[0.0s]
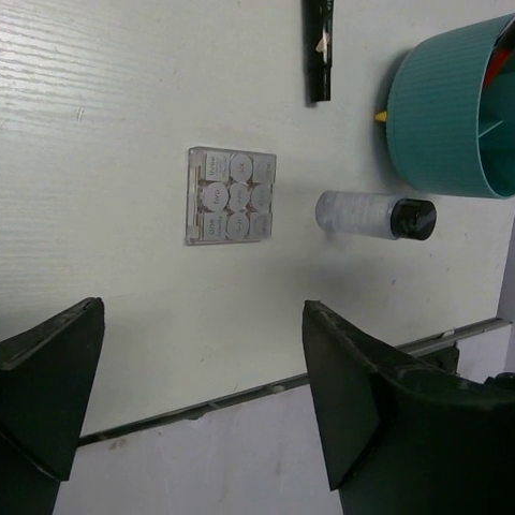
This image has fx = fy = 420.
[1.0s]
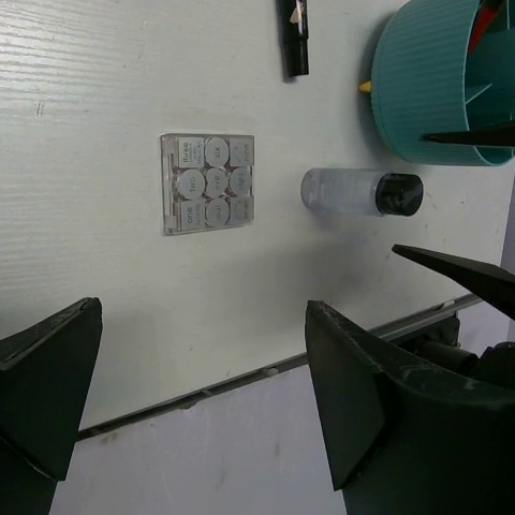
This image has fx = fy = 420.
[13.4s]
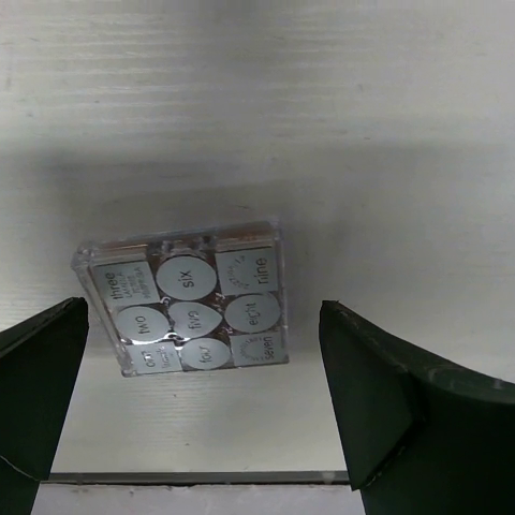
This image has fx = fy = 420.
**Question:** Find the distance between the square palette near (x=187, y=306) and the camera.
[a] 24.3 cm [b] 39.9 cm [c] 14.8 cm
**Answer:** c

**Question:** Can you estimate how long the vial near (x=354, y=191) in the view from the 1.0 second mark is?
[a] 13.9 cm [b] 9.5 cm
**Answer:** b

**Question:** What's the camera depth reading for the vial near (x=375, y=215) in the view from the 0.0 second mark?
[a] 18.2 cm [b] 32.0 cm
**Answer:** b

